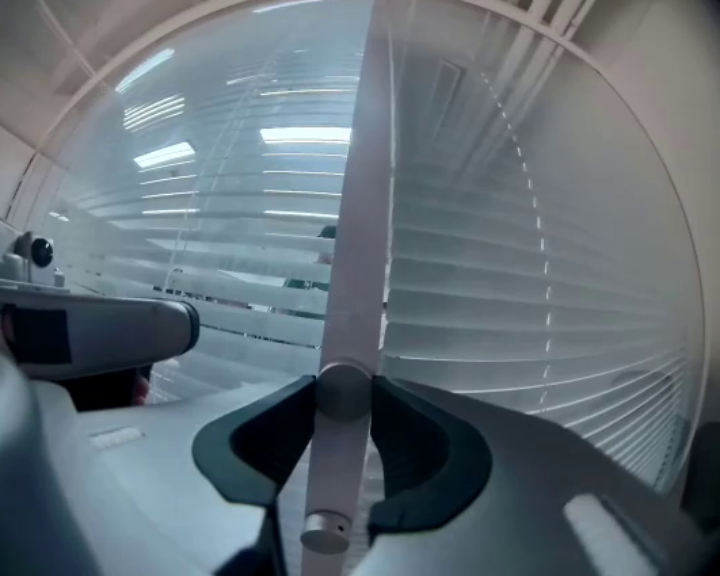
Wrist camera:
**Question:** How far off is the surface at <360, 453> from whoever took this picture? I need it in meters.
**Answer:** 0.095 meters

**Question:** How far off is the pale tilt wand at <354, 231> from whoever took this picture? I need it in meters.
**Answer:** 0.113 meters

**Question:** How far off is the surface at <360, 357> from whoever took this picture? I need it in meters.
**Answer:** 0.105 meters

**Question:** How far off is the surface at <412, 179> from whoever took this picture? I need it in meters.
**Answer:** 0.166 meters

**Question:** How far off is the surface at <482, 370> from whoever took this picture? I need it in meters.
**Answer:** 0.145 meters

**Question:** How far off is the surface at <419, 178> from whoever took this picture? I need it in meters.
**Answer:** 0.167 meters

